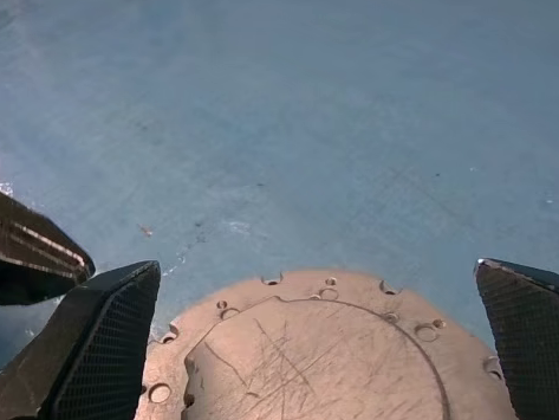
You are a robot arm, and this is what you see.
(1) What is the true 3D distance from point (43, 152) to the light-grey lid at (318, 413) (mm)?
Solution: around 255 millimeters
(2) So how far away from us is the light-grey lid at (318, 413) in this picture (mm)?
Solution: around 93 millimeters
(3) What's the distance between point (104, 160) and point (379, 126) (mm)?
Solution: around 155 millimeters
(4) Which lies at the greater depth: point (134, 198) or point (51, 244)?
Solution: point (134, 198)
